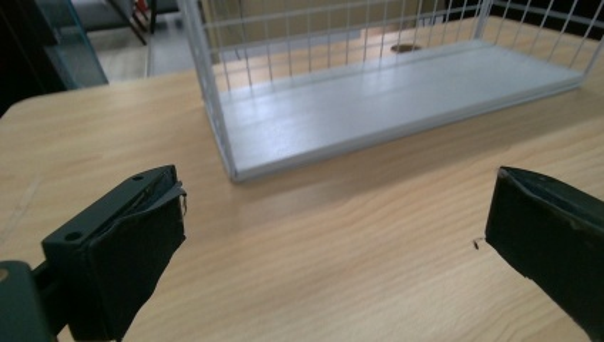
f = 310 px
> Which is the closer of the two, the spot at pixel (539, 134) or the spot at pixel (376, 297)?
[A] the spot at pixel (539, 134)
[B] the spot at pixel (376, 297)
[B]
> Camera-wise, the spot at pixel (210, 281) or the spot at pixel (351, 141), which is closer?
[A] the spot at pixel (351, 141)
[B] the spot at pixel (210, 281)
[B]
> Report the depth value at the spot at pixel (422, 288).
[A] 7.0 inches
[B] 3.4 inches
[C] 1.6 inches
[A]
